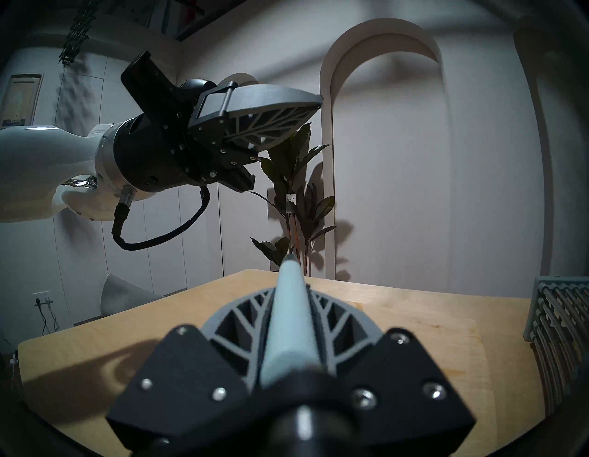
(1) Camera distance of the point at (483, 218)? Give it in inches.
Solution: I'd say 42.3 in.
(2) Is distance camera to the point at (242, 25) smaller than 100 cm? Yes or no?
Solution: no
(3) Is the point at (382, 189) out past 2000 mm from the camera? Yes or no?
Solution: no
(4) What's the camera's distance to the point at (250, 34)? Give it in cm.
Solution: Approximately 175.5 cm.
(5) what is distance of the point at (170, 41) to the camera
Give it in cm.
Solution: Somewhere near 211.2 cm.
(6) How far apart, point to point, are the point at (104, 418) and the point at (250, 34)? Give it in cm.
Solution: Best guess: 250.6 cm.
